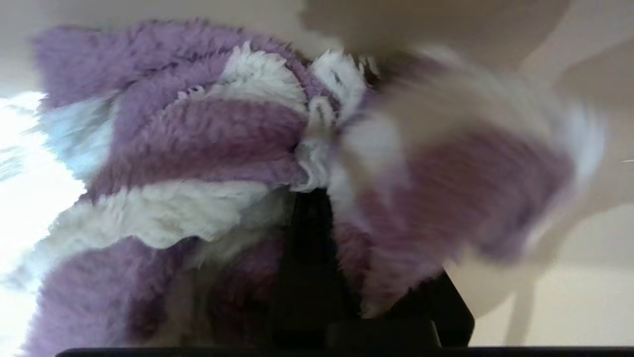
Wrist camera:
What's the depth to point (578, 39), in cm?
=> Approximately 14.1cm.
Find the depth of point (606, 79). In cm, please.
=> Point (606, 79) sits about 14.4cm away.
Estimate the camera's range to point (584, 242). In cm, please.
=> Roughly 16.1cm from the viewpoint.
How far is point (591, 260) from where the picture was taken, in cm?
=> 16.2cm or so.
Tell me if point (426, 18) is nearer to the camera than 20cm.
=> Yes
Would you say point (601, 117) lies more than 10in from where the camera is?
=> No
